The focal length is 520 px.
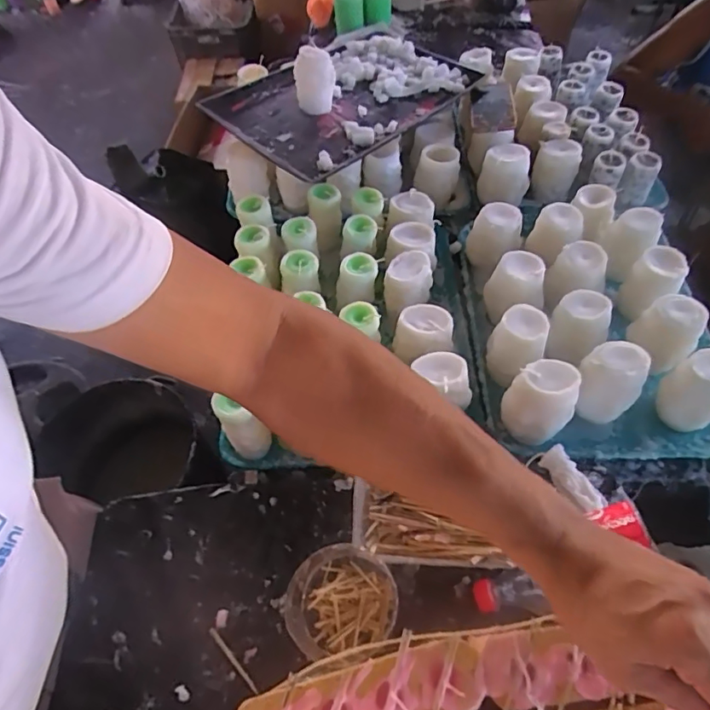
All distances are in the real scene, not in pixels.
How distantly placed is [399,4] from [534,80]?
0.741 meters

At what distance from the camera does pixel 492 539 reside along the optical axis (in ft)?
1.114

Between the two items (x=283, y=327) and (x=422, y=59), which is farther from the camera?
(x=422, y=59)

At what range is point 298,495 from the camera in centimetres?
62.5

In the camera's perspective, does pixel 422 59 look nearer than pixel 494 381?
No

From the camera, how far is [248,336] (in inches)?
13.15

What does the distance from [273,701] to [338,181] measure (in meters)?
0.738

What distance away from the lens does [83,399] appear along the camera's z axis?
1241 millimetres

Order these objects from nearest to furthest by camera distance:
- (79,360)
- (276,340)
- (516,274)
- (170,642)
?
1. (276,340)
2. (170,642)
3. (516,274)
4. (79,360)

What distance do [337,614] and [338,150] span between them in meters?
0.695

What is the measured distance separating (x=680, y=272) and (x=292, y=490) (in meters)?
0.588

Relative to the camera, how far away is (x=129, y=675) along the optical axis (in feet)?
1.776

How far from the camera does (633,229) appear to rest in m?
0.723

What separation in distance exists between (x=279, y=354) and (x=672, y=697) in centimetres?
30.3

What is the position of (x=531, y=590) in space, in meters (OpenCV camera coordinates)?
(0.185, 0.246, 0.545)

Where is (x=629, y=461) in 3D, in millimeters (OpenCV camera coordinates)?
(353, 137, 655)

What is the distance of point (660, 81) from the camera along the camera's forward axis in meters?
1.486

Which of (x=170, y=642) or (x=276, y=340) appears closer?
(x=276, y=340)

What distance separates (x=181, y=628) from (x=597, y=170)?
893 millimetres

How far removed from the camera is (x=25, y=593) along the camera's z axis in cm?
34.4

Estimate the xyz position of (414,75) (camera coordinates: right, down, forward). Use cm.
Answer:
(11.7, -54.8, 99.4)

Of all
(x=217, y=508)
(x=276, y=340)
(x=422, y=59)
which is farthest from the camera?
(x=422, y=59)

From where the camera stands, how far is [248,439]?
643mm
